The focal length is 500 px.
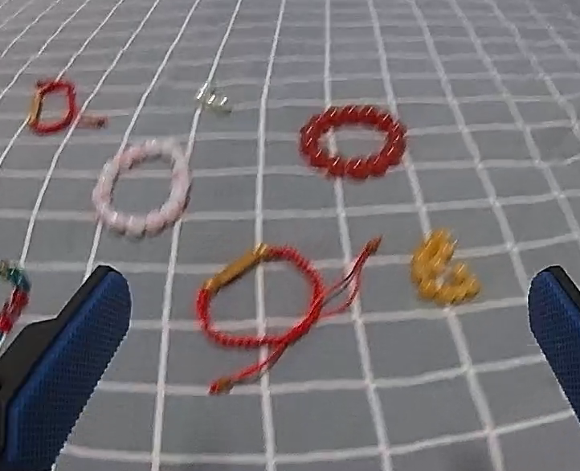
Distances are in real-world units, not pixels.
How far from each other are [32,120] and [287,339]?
0.897 feet

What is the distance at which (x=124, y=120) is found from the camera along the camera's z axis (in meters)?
0.361

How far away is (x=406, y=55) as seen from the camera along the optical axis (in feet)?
1.386

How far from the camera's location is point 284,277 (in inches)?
10.69

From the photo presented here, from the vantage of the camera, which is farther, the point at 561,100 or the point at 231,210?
the point at 561,100

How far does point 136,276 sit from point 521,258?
22.3cm

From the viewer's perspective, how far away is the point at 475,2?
0.512 meters

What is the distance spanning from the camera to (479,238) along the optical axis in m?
0.284

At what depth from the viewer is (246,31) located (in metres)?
0.459

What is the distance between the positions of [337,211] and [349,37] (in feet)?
0.758

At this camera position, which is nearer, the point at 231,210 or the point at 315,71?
the point at 231,210

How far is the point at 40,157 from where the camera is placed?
13.11 inches

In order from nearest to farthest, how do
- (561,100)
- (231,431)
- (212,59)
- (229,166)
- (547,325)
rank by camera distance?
(547,325) < (231,431) < (229,166) < (561,100) < (212,59)

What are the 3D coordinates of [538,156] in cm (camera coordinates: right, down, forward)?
(18.0, -5.2, 32.4)

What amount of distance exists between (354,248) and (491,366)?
0.102m

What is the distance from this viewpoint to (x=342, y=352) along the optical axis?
9.58 inches

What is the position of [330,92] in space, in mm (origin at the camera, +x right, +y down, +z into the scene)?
(32, -113, 380)

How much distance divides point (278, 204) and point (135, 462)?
0.572 feet

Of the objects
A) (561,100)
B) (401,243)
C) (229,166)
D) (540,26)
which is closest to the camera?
(401,243)

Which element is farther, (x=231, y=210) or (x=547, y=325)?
(x=231, y=210)

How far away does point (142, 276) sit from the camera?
27.2 centimetres

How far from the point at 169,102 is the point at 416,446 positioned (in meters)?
0.304

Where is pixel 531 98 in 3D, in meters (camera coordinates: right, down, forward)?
(0.202, -0.109, 0.368)
